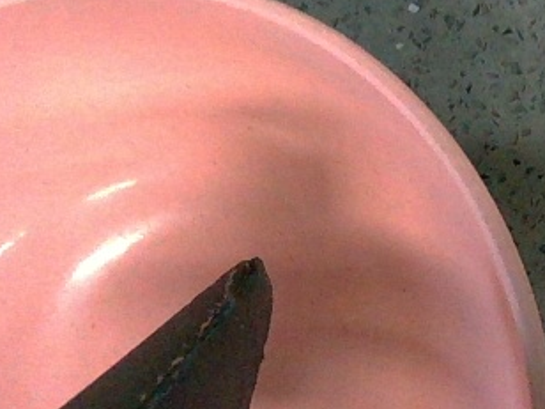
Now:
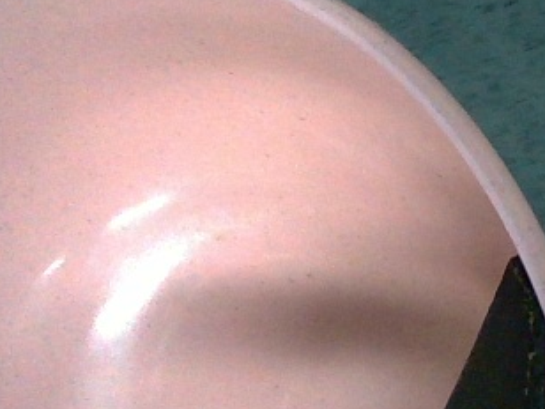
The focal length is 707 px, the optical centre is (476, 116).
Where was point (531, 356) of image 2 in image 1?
on the gripper
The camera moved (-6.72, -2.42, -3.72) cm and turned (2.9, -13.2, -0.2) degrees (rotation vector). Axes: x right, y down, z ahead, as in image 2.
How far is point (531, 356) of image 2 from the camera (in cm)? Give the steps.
Match in image 1: it moves with the camera, so can't triangulate
Depth by eye ≈ 7.6 cm
